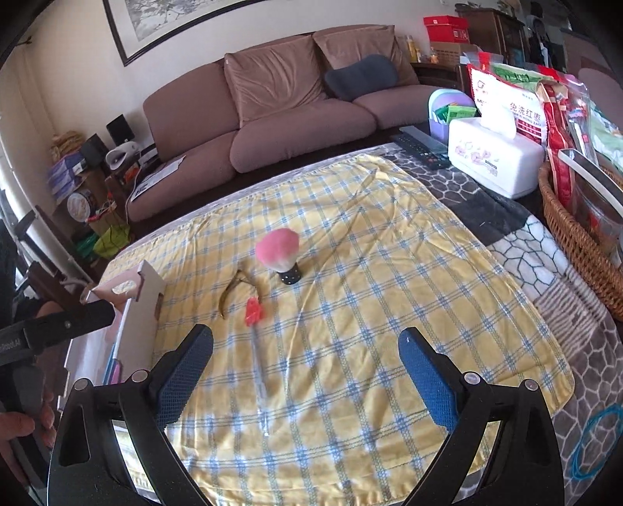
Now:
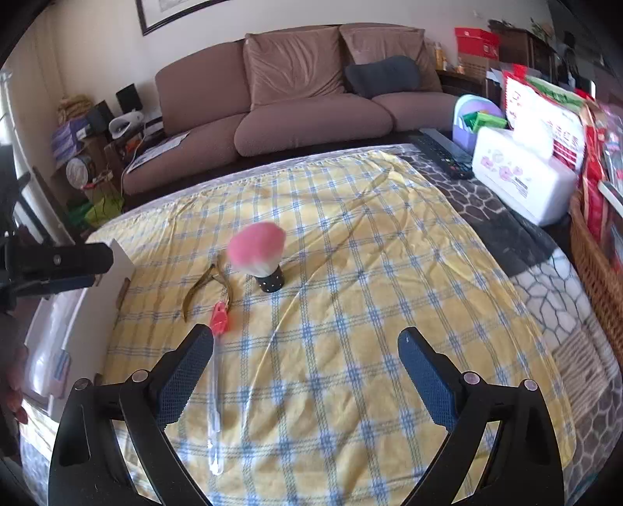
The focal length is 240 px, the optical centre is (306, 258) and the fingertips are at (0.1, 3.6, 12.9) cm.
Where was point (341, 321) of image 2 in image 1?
[351, 297]
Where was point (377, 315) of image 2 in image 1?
[379, 288]
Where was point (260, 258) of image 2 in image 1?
[282, 256]
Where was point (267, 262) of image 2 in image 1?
[288, 259]
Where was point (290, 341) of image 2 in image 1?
[314, 317]
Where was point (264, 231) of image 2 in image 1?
[282, 235]
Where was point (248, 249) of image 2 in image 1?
[272, 251]
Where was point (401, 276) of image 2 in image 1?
[394, 257]
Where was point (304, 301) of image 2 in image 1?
[320, 286]
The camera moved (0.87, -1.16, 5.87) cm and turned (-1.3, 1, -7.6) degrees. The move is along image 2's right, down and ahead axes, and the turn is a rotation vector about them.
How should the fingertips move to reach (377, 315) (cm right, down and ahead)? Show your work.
In image 1: (379, 288)
Lens distortion: small
Without the rotation = (379, 288) rotated by (1.3, -1, 7.6) degrees = (370, 291)
Shift in y = 291 - 315 = -24 px
Pixels from centre = 291 - 258 = 33 px
Depth = (focal length * move down - pixels from centre * move ahead) / shift = (240 * (-1.16) - 33 * 5.87) / (-24) = (-278.4 - 193.71) / (-24) = -472.11 / (-24) = 19.7 cm
Right of the camera: about 6.2 cm
Down from the camera: about 4.9 cm
From the fingertips = (right, down, depth) - fingertips = (6.2, 4.9, 19.7) - (0.1, 3.6, 12.9) = (6.1, 1.3, 6.8) cm
Would the fingertips close on that exact spot? no
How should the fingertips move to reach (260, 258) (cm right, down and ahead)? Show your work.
In image 1: (282, 256)
Lens distortion: small
Without the rotation = (282, 256) rotated by (1.3, -1, 7.6) degrees = (279, 247)
Shift in x = 279 - 260 = 19 px
Pixels from centre = 279 - 306 = -27 px
Depth = (focal length * move right - pixels from centre * move ahead) / shift = (240 * 0.87 - (-27) * 5.87) / 19 = (208.8 - (-158.49)) / 19 = 367.29 / 19 = 19.3 cm
Right of the camera = (x - centre x) * depth / focal length = (260 - 306) * 19.3 / 240 = -3.7 cm
Down from the camera = (y - centre y) * depth / focal length = (258 - 258) * 19.3 / 240 = 0.0 cm
From the fingertips = (right, down, depth) - fingertips = (-3.7, 0.0, 19.3) - (0.1, 3.6, 12.9) = (-3.8, -3.6, 6.4) cm
Would the fingertips close on that exact spot? no
